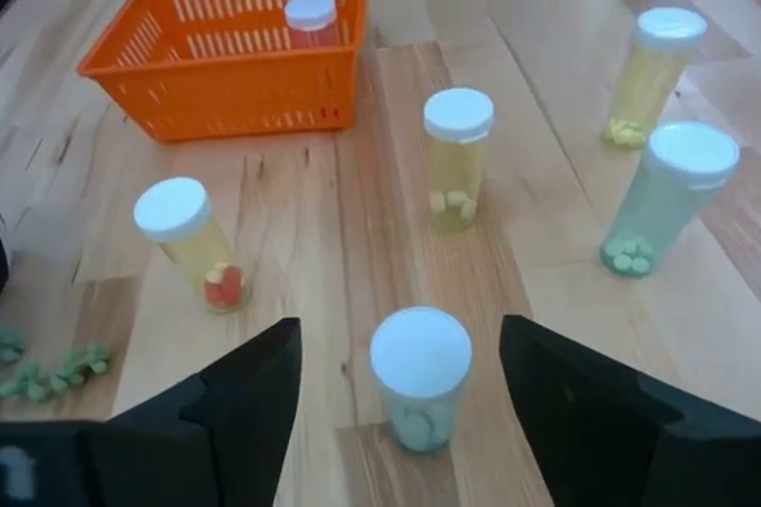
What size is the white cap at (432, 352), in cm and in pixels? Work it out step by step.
True size ≈ 2.5 cm
Edges: (371, 352), (471, 352)
Apparent size = 471 − 371 = 100 px
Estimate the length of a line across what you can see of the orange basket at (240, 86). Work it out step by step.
True size ≈ 14.5 cm
Edges: (79, 70), (355, 70)
Apparent size = 355 − 79 = 276 px
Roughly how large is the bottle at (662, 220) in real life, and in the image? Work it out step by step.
True size ≈ 6.3 cm
Edges: (638, 276), (705, 124)
Apparent size = √((705 − 638)² + (276 − 124)²) = 166 px
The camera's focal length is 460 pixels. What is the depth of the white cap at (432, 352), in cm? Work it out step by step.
Depth = focal length × true size ÷ apparent size = 460 × 2.5 ÷ 100 = 11.5 cm
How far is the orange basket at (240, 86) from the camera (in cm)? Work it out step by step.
Depth = focal length × true size ÷ apparent size = 460 × 14.5 ÷ 276 = 24.2 cm
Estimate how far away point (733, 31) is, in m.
0.288
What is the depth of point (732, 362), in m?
0.166
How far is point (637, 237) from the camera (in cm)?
17.7
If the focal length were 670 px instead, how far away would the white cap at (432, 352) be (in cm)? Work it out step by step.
Depth = focal length × true size ÷ apparent size = 670 × 2.5 ÷ 100 = 16.8 cm
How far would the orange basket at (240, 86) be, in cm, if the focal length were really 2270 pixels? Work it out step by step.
Depth = focal length × true size ÷ apparent size = 2270 × 14.5 ÷ 276 = 119.3 cm
